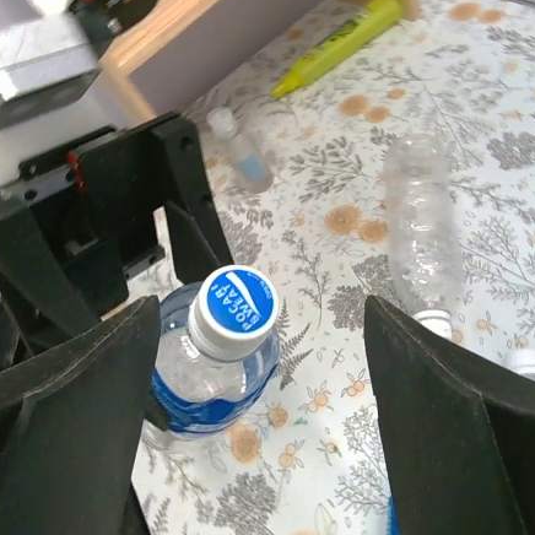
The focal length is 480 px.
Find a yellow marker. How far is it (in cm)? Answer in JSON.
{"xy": [383, 10], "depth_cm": 66.3}
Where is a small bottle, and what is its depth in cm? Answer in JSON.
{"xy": [244, 155], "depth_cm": 56.3}
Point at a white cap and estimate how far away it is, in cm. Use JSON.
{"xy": [233, 311], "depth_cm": 17.2}
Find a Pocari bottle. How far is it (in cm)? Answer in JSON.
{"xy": [217, 357], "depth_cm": 18.4}
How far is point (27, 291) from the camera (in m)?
0.198
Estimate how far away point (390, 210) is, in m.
0.460
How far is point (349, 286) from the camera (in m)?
0.489
